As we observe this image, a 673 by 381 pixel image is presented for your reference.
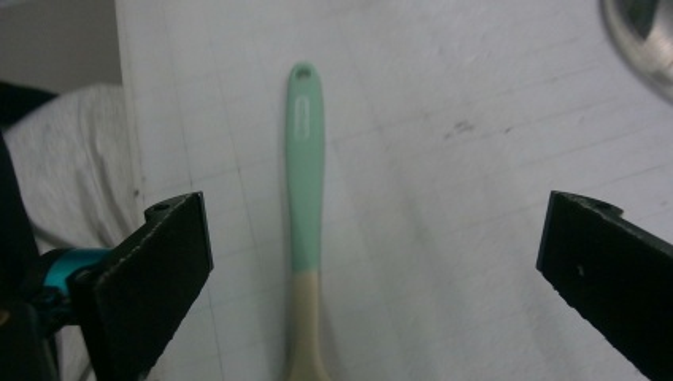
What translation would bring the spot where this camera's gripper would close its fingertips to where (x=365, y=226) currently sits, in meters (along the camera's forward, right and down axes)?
(0.041, 0.004, 0.009)

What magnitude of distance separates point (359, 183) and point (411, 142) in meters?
0.03

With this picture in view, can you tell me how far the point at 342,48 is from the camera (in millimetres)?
186

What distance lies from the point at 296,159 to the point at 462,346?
0.11 metres

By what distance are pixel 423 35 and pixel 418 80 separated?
29 millimetres

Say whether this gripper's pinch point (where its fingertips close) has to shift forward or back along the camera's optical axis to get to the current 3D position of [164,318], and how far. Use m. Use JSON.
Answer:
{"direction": "back", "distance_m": 0.040}

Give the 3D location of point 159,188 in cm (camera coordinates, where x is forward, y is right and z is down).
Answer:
(16.2, -8.3, -0.1)

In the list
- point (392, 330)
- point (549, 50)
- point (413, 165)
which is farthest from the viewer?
point (549, 50)

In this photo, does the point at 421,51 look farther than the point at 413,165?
Yes

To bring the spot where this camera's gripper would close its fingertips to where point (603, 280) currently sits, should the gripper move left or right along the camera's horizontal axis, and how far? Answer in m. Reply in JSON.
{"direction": "right", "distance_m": 0.047}

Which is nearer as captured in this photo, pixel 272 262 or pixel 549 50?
pixel 272 262

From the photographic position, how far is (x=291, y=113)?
173 millimetres

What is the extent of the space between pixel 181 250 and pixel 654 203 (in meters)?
0.19

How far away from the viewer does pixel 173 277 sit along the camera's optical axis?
0.08 metres

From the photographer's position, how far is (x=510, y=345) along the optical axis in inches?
5.32

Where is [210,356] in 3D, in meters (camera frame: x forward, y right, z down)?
(0.137, -0.050, 0.067)

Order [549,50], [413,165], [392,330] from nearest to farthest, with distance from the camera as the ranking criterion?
[392,330] → [413,165] → [549,50]

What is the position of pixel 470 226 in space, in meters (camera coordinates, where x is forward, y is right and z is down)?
(0.152, 0.059, 0.016)

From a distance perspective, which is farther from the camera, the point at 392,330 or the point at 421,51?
the point at 421,51

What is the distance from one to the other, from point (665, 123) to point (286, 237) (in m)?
0.19

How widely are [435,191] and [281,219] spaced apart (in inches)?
2.80

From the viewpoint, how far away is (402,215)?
0.15 metres

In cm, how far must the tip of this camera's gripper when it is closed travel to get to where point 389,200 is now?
4.7

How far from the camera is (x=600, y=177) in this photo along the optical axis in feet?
0.52

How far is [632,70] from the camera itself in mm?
176

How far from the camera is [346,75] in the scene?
0.591ft

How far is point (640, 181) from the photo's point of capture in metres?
0.16
